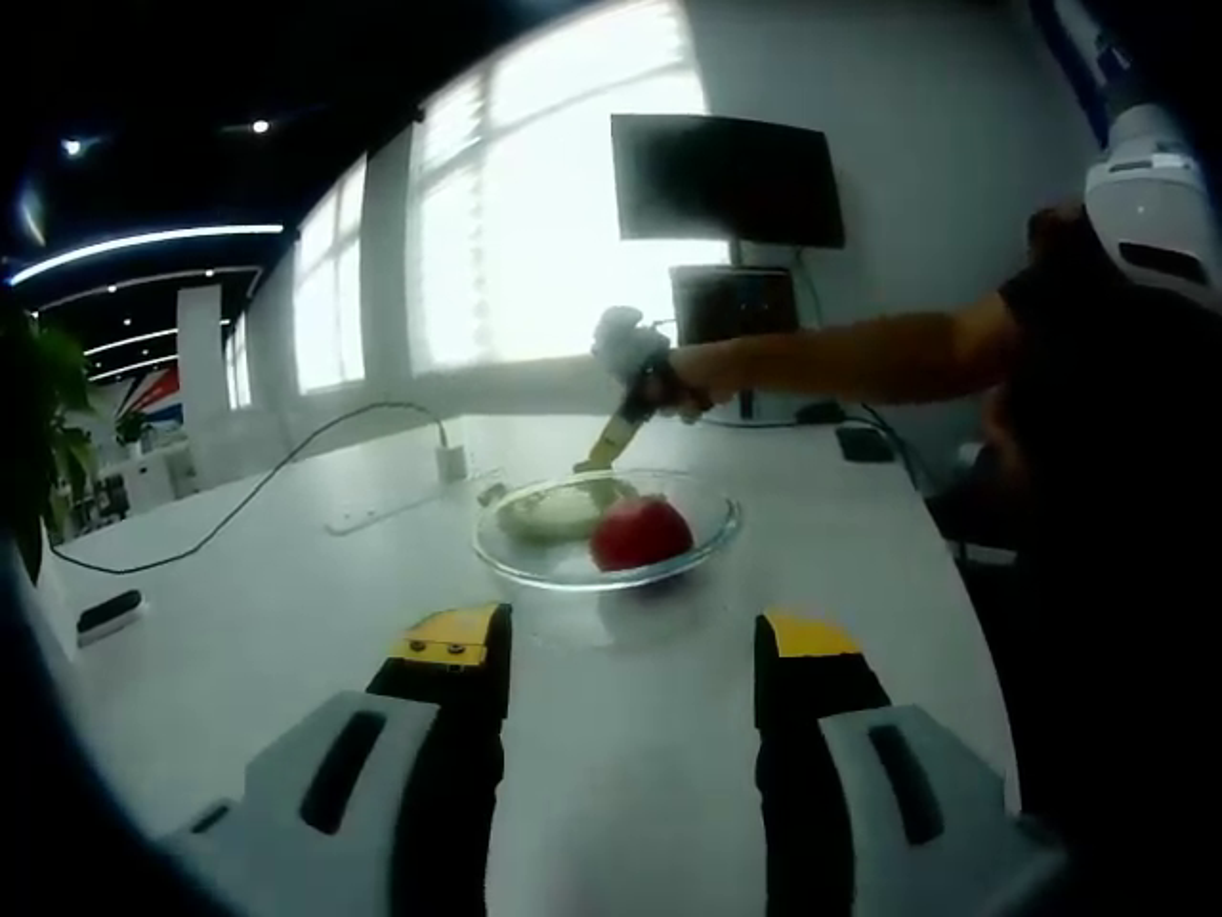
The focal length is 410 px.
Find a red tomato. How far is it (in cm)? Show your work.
Location: (642, 530)
Edges: (591, 543), (683, 520)
Size in the image = sqrt((683 - 591)**2 + (543 - 520)**2) = 95 px
Actual size ~ 6.4 cm
Distance = focal length * actual size / size in the image = 410 * 6.4 / 95 = 27.6 cm
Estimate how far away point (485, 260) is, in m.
1.780
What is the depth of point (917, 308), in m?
0.963
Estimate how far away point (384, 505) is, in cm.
45.8
